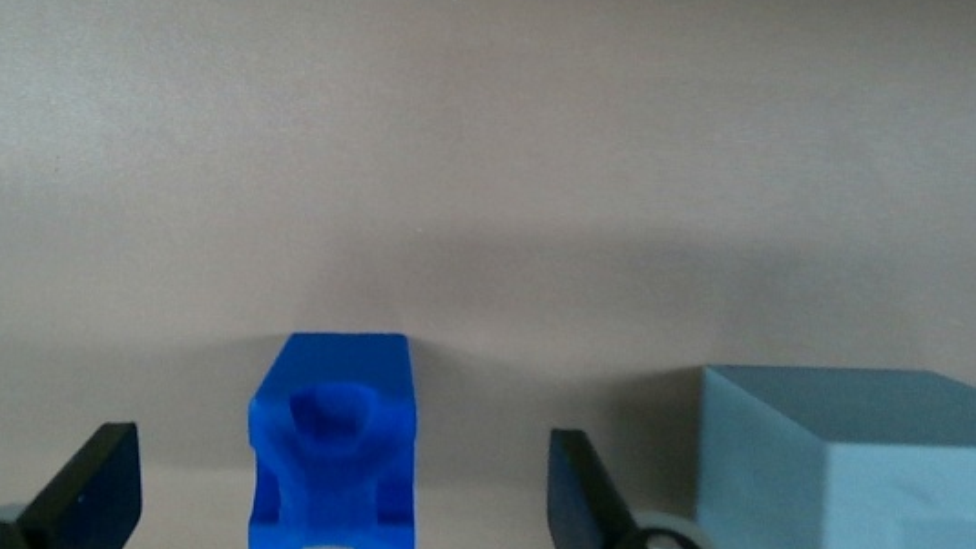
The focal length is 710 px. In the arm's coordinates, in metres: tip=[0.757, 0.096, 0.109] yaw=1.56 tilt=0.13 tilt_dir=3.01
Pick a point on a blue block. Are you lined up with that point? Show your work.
Blue block: pixel (332, 407)
Where the gripper would land: (366, 363)
Gap right in the picture ~ -0.009 m
Gap up in the picture ~ -0.009 m
Picture right, in the arm's axes = (cos(yaw), sin(yaw)) = (cos(1.56), sin(1.56)) = (0.011, 1.000)
Picture up, in the arm's axes = (-sin(yaw), cos(yaw)) = (-1.000, 0.011)
Move = gap right * picture right + gap up * picture up = -0.009 * (0.011, 1.000) + (-0.009) * (-1.000, 0.011) = (0.009, -0.009) m
New position = tip + move = (0.757, 0.096) + (0.009, -0.009) = (0.766, 0.087) m
Length of the move = sqrt(0.009**2 + (-0.009)**2) = 0.013 m
Lined up (within 0.02 m)? 0.013 < 0.02, so yes
